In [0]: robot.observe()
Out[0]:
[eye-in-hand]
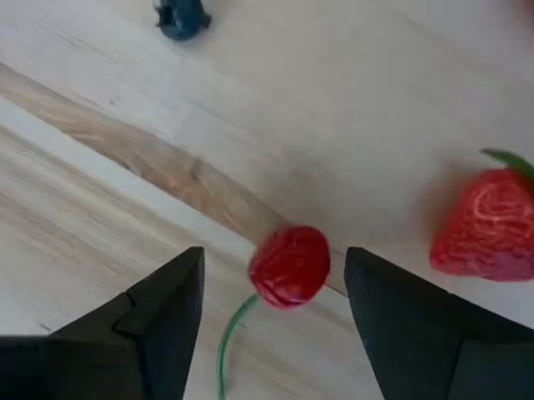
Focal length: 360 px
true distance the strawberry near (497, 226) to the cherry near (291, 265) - 0.055 metres.
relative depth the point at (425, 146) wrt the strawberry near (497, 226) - 0.027 metres.
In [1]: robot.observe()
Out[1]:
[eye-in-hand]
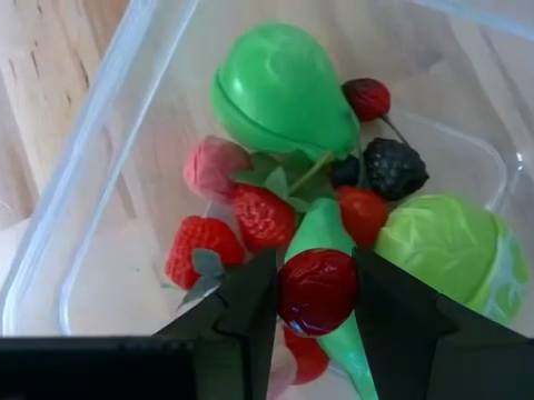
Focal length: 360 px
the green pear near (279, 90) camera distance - 0.120 metres.
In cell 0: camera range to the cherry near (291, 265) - 0.104 metres.
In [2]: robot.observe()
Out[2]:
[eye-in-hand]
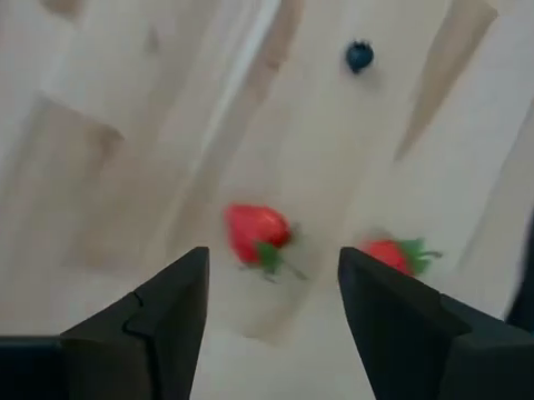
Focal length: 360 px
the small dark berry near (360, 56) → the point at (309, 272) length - 0.137 metres.
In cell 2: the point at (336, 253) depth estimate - 0.238 metres.
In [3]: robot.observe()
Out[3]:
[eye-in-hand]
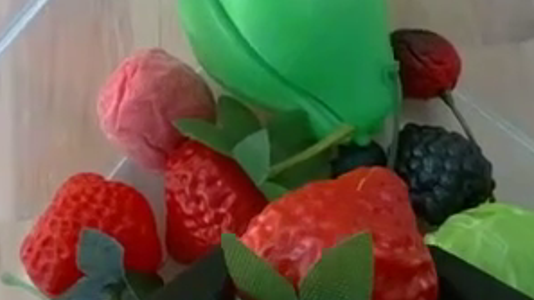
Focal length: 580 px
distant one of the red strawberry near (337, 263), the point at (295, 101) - The point at (295, 101).
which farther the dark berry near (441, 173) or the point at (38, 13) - The point at (38, 13).
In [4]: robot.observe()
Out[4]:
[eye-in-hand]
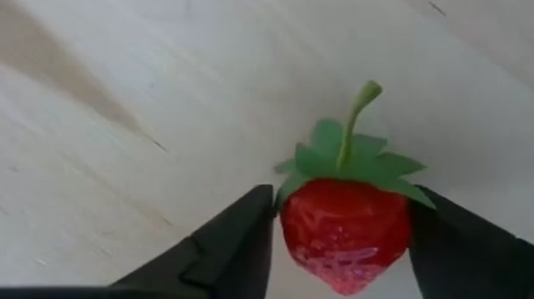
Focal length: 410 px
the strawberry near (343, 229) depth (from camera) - 0.090 metres.
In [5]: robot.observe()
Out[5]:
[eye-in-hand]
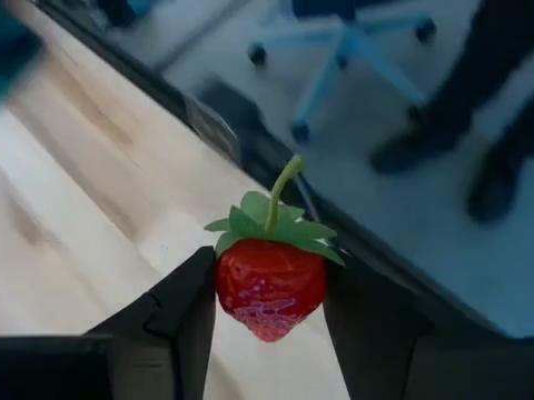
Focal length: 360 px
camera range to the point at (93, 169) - 0.277 metres.
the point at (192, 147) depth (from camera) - 0.278 metres.
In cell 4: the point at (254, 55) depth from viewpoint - 0.128 metres.
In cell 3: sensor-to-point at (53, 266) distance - 0.130 metres.
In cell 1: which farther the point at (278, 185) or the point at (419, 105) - The point at (419, 105).
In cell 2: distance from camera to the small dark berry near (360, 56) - 0.218 metres.
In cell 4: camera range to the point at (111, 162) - 0.133 metres.
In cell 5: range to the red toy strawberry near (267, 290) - 0.090 metres.
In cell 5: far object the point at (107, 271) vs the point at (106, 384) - The point at (107, 271).
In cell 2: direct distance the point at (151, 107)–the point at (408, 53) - 0.166 metres.
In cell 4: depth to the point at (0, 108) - 0.133 metres.
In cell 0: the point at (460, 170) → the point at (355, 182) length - 0.034 metres.
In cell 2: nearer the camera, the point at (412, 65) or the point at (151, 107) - The point at (151, 107).
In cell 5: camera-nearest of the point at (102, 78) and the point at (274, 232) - The point at (274, 232).
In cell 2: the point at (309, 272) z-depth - 0.236 metres.
